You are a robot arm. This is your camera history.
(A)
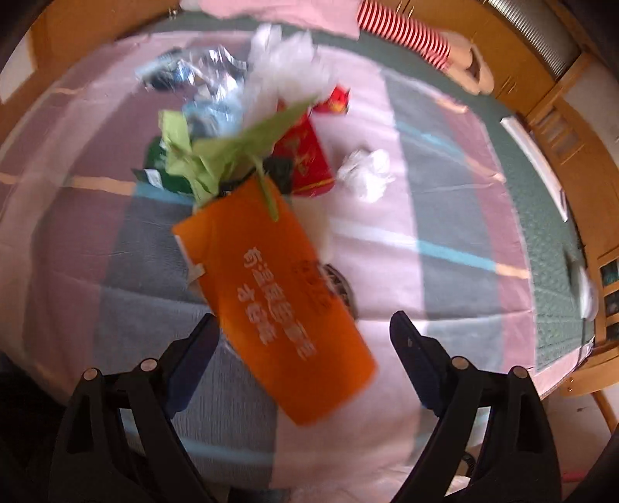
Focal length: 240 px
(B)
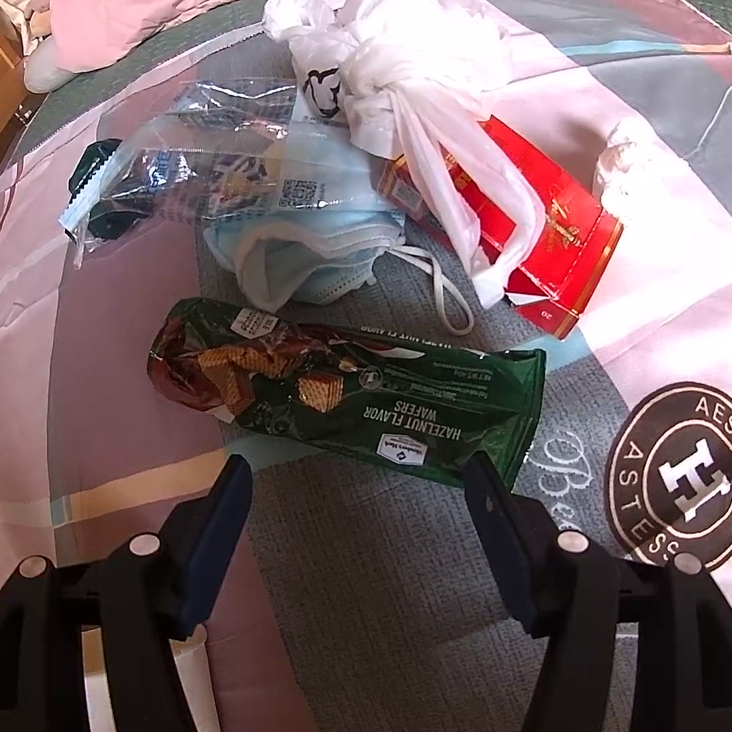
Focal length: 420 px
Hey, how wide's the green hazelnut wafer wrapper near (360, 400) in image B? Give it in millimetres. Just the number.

42

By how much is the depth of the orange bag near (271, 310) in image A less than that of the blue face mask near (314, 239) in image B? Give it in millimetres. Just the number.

41

